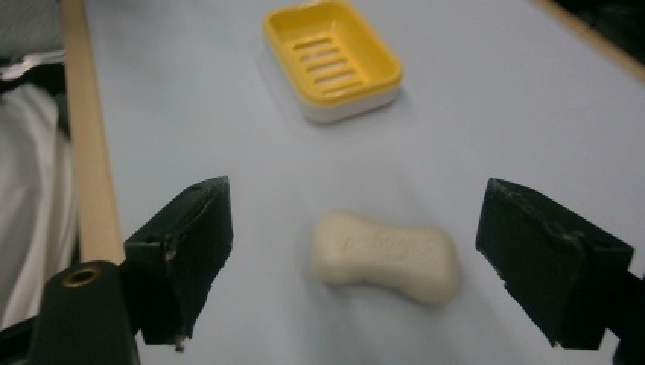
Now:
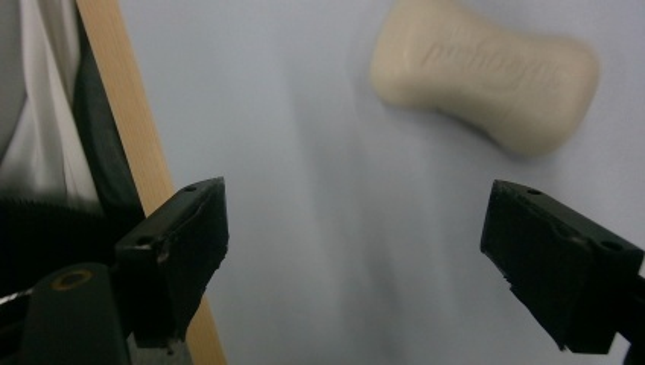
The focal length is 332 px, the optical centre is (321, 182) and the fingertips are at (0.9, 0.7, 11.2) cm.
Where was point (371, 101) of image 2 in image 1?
[316, 286]
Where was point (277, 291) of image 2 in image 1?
out of view
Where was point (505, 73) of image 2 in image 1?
[397, 249]
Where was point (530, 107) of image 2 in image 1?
[420, 266]
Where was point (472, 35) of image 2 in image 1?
[370, 230]
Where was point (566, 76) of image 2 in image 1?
[434, 245]
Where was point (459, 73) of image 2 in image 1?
[368, 252]
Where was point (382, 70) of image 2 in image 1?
[319, 259]
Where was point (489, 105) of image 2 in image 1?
[394, 270]
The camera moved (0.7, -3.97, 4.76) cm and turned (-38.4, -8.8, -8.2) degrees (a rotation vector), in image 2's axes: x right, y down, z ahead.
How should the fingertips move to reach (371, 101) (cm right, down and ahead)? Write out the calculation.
In image 1: (316, 286)
Lens distortion: small
With the camera's turn undone = (316, 286) rotated by (38.4, 8.8, 8.2) degrees = (371, 57)
Shift in y = 57 - 101 = -44 px
Pixels from centre = 57 - 182 = -125 px
Depth = (focal length * move down - pixels from centre * move ahead) / shift = (332 * (-3.97) - (-125) * 4.76) / (-44) = (-1318.04 - (-595)) / (-44) = -723.04 / (-44) = 16.4 cm
Right of the camera = (x - centre x) * depth / focal length = (371 - 321) * 16.4 / 332 = 2.5 cm
Down from the camera = (y - centre y) * depth / focal length = (101 - 182) * 16.4 / 332 = -4.0 cm
From the fingertips = (right, down, depth) - fingertips = (2.5, -4.0, 16.4) - (0.9, 0.7, 11.2) = (1.6, -4.7, 5.2) cm
Would closing now pinch that exact spot? no
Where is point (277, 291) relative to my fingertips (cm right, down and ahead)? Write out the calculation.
In image 1: out of view, so can't triangulate
Depth by eye ≈ 18.4 cm
Right of the camera = (x - centre x) * depth / focal length = (277 - 321) * 18.4 / 332 = -2.4 cm
Down from the camera = (y - centre y) * depth / focal length = (291 - 182) * 18.4 / 332 = 6.0 cm
From the fingertips = (right, down, depth) - fingertips = (-2.4, 6.0, 18.4) - (0.9, 0.7, 11.2) = (-3.3, 5.3, 7.2) cm
Would closing now pinch that exact spot? no
